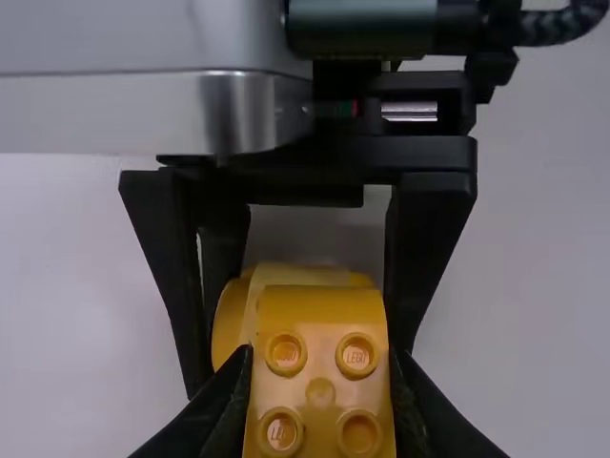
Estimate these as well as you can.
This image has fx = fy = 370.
Determine whether the spot at (46, 158) is positioned farther from the camera than the spot at (486, 339).
1. No 2. Yes
2

How far is the spot at (486, 339) away from the spot at (514, 176)?
1. 48 mm 2. 89 mm
2

Please report the distance between the lens and the spot at (514, 176).
1. 187 mm 2. 87 mm
1

How far from the spot at (520, 157) is the spot at (139, 209)?
1. 393 mm 2. 1797 mm 3. 841 mm 4. 184 mm
4

Pick the nearer of the spot at (405, 48) and the spot at (511, 306).
1. the spot at (511, 306) 2. the spot at (405, 48)
2

the spot at (139, 209) vs the spot at (520, 157), which is further away
1. the spot at (520, 157) 2. the spot at (139, 209)
1

